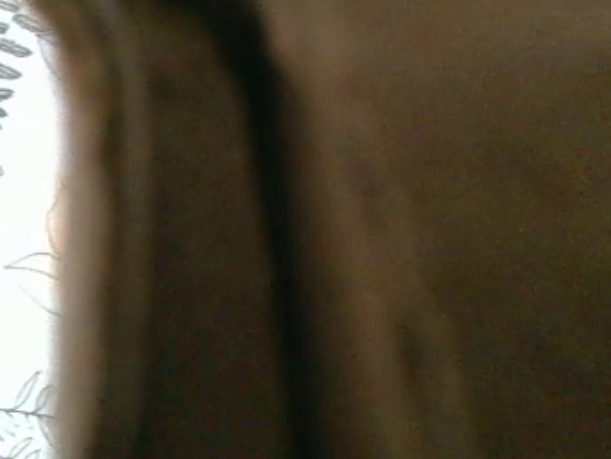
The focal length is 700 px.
Input: depth from camera for the surface at (429, 311)
Report lengths in metres. Number only.
Output: 0.141
Input: depth from camera for the surface at (140, 418)
Report lengths in metres. Number only.
Output: 0.131
Input: depth from camera for the surface at (187, 138)
Report lengths in metres. Number only.
Output: 0.134
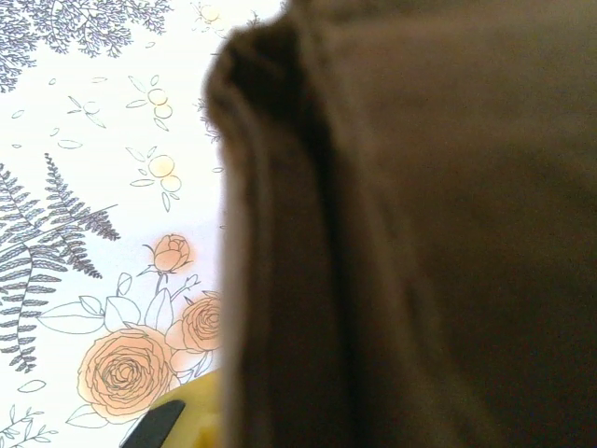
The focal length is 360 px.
Input: depth from camera for the surface at (80, 263)
Report lengths in metres. Number only.
Output: 0.164
Input: depth from camera for the surface at (153, 184)
Report lengths in metres. Number only.
Output: 0.181
Input: depth from camera for the surface at (75, 102)
Report lengths in metres. Number only.
Output: 0.172
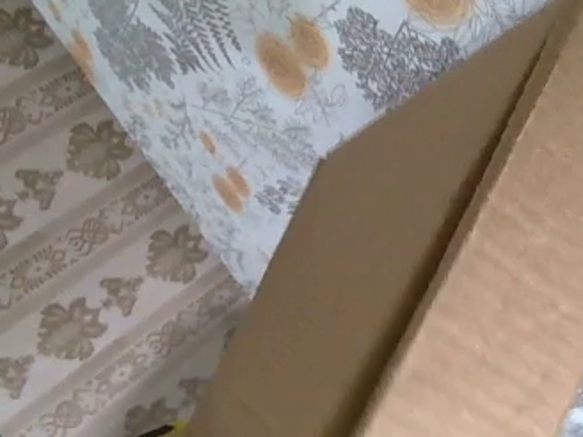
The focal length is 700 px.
Input: depth from camera for the surface at (219, 334)
Report lengths in metres. Number only.
Output: 0.816
Input: depth from camera for the surface at (98, 263)
Report lengths in metres. Number only.
Output: 0.779
Input: depth from camera for the surface at (297, 109)
Report lengths in metres. Number only.
Output: 0.414
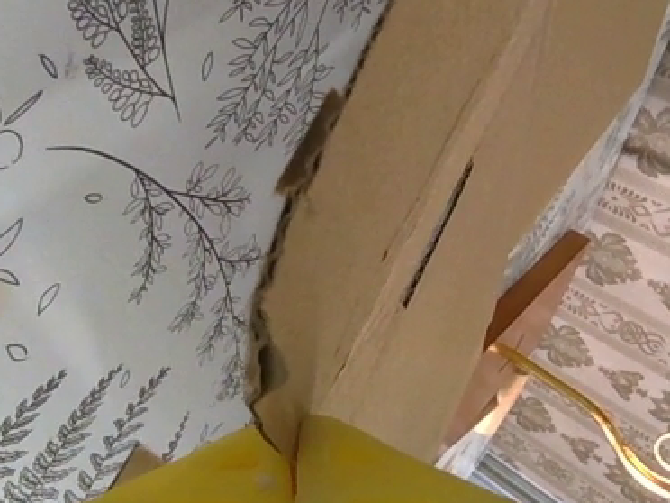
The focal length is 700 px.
Input: depth from camera for the surface at (651, 211)
Report lengths in metres. Number only.
Output: 0.629
Input: depth from camera for the surface at (101, 464)
Report lengths in metres. Number only.
Output: 0.183
Input: depth from camera for the surface at (298, 469)
Report lengths in metres. Number only.
Output: 0.078
